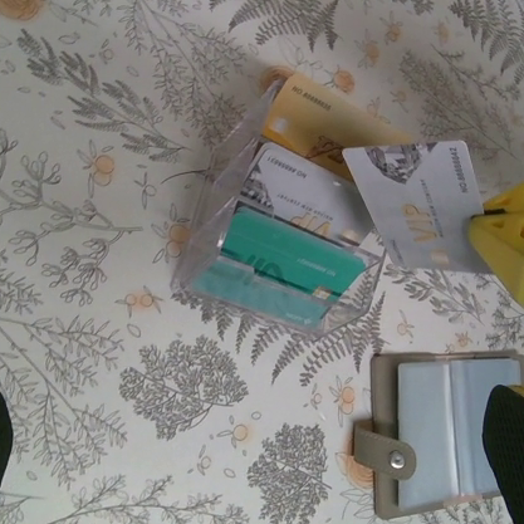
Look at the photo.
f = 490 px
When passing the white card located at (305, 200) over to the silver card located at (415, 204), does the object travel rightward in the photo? yes
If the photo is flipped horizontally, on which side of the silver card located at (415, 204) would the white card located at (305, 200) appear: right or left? right
